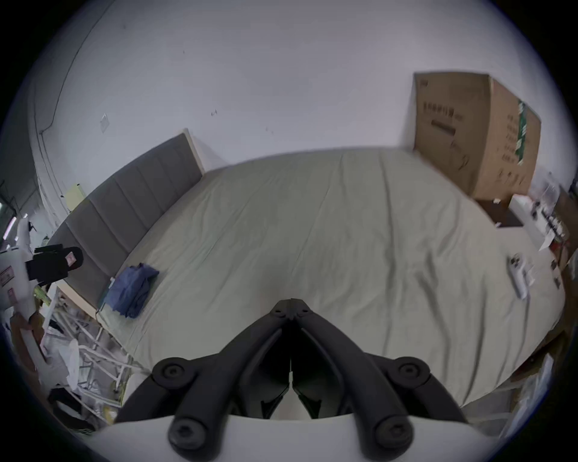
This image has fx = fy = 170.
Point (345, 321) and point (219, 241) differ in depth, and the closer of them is point (345, 321).
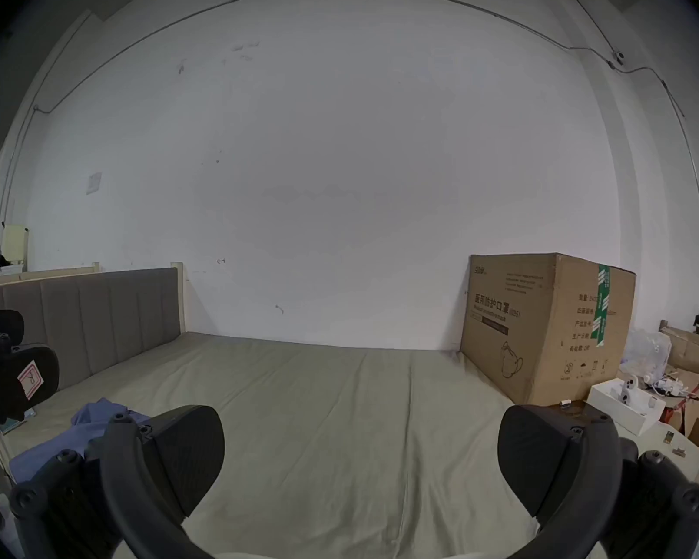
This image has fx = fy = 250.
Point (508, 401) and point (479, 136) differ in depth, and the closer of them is point (508, 401).
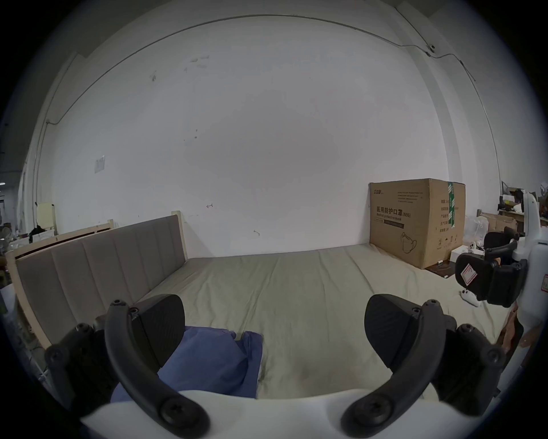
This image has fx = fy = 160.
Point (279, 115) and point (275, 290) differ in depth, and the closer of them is point (275, 290).
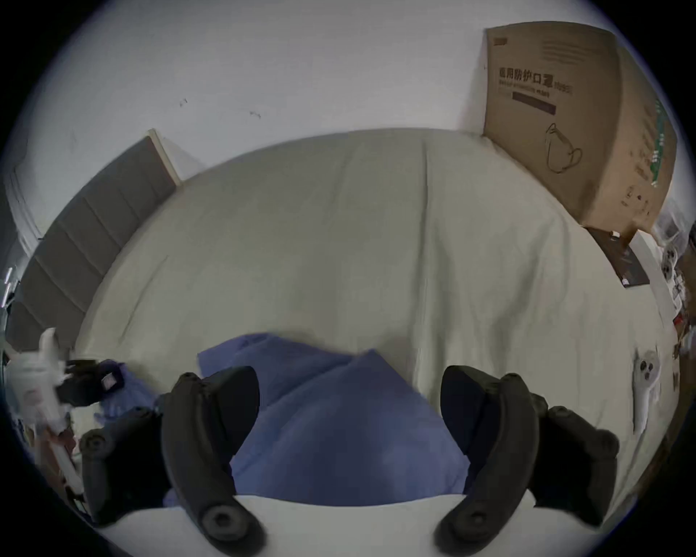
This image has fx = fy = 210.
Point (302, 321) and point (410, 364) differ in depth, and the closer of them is point (410, 364).
